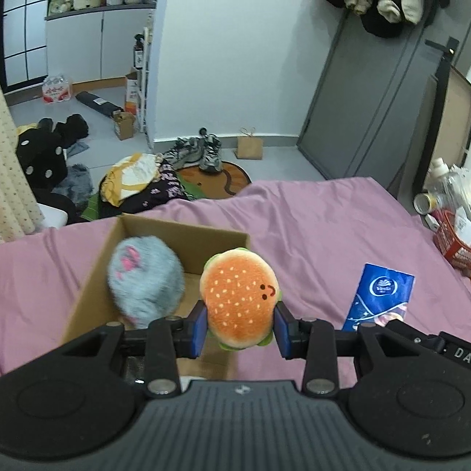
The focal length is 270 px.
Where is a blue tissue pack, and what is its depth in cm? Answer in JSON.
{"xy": [382, 294], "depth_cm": 20.8}
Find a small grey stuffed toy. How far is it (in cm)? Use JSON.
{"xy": [146, 273], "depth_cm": 27.3}
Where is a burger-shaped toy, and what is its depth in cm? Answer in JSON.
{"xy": [239, 286], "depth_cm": 14.2}
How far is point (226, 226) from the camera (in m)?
0.427
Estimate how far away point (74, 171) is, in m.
1.083
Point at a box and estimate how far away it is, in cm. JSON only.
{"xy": [124, 120], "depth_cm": 125.8}
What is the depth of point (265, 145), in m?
1.552
